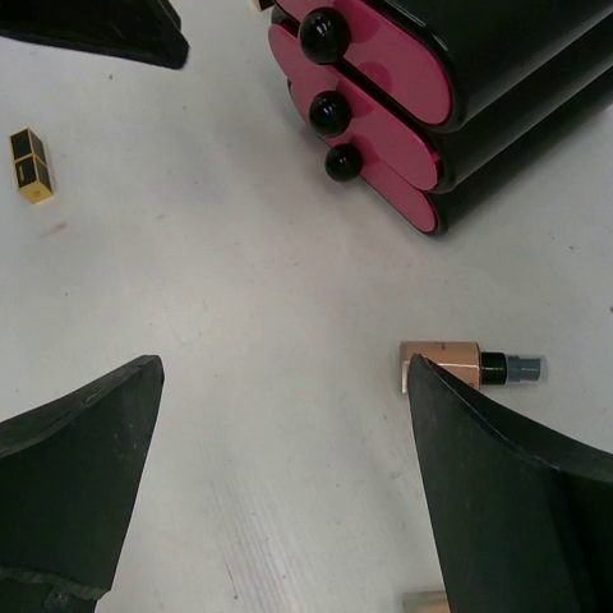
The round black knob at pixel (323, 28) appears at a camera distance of twenty-nine centimetres.
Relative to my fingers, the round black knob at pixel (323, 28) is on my right.
